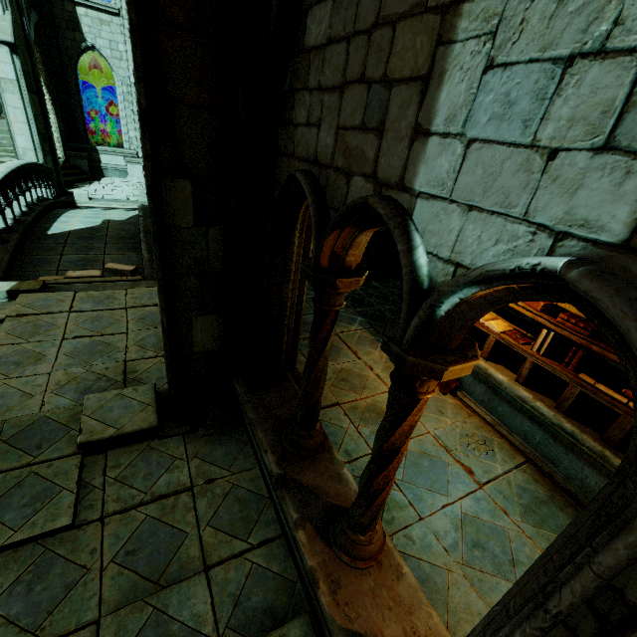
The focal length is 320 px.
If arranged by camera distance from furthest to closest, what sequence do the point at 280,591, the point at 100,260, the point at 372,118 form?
the point at 100,260, the point at 280,591, the point at 372,118

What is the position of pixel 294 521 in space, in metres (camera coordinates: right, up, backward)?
(-0.19, -1.59, -2.50)

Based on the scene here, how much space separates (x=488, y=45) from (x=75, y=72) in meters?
22.0

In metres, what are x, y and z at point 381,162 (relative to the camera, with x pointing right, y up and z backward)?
(0.34, 0.83, -1.69)

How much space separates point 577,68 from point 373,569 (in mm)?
2892

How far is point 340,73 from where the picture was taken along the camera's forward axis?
1.93 m

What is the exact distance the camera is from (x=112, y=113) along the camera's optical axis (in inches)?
904

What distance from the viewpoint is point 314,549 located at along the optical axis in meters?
2.34

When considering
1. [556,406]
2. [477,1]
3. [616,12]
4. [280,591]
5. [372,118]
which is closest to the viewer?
[616,12]

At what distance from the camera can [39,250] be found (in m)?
8.12

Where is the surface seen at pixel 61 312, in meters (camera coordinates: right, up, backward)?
(-4.69, 0.12, -5.80)

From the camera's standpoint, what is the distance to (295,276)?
327cm

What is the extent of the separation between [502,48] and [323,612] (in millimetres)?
3059

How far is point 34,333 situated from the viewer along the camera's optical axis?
17.0 feet

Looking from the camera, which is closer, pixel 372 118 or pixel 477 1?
pixel 477 1

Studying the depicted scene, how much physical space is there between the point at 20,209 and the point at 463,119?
39.2ft

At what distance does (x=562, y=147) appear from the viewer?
964 millimetres

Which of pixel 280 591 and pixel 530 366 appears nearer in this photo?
pixel 280 591

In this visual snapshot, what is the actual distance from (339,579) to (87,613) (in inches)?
78.5

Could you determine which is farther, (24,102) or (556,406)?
(24,102)

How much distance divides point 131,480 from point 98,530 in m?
0.49

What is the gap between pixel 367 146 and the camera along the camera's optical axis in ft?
5.82

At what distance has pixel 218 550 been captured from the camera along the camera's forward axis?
2.90m
